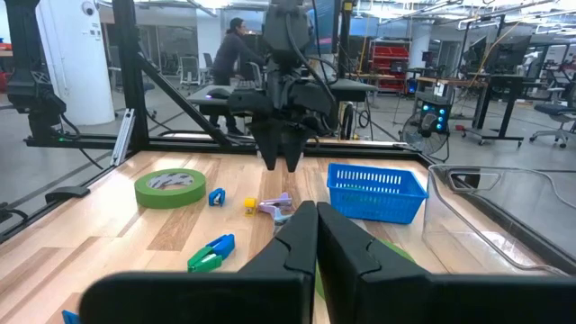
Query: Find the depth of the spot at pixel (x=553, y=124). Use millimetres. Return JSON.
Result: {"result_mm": 4445}
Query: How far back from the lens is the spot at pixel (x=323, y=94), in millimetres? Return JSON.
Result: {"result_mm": 428}
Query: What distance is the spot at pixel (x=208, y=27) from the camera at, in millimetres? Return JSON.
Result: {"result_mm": 4091}
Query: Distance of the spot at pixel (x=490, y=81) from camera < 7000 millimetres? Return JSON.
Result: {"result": true}
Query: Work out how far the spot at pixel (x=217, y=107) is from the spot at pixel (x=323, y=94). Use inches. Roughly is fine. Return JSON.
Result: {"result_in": 31}
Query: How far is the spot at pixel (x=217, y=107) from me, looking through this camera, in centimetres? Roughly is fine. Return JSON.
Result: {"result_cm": 113}
